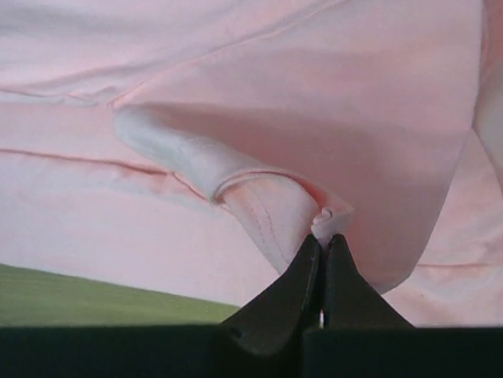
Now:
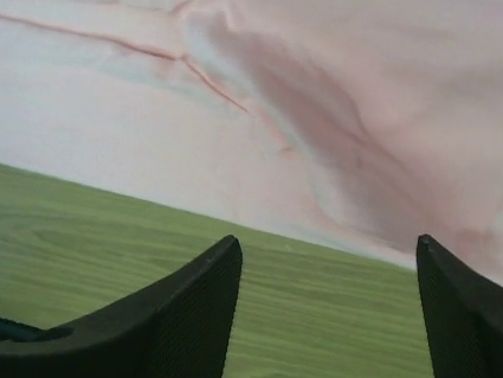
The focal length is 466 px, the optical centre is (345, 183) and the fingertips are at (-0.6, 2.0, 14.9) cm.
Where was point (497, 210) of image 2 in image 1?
[451, 278]
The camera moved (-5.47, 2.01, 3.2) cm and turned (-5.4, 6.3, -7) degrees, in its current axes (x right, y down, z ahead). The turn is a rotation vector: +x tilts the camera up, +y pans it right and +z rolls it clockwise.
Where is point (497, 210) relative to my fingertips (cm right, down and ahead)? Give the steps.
Match in image 1: (451, 278)
Lens distortion: small
Corrected for the turn = (451, 278) rotated by (5.4, -6.3, 7) degrees = (388, 240)
Parallax in x = 388 - 497 = -109 px
Pixels from centre = 388 - 345 = 43 px
Depth = (focal length * move right - pixels from centre * move ahead) / parallax = (466 * (-5.47) - 43 * 3.2) / (-109) = (-2549.02 - 137.6) / (-109) = -2686.62 / (-109) = 24.6 cm
Right of the camera = (x - centre x) * depth / focal length = (497 - 345) * 24.6 / 466 = 8.0 cm
Down from the camera = (y - centre y) * depth / focal length = (210 - 183) * 24.6 / 466 = 1.4 cm
From the fingertips = (right, down, depth) - fingertips = (8.0, 1.4, 24.6) - (-0.6, 2.0, 14.9) = (8.6, -0.6, 9.7) cm
Between the fingers? no
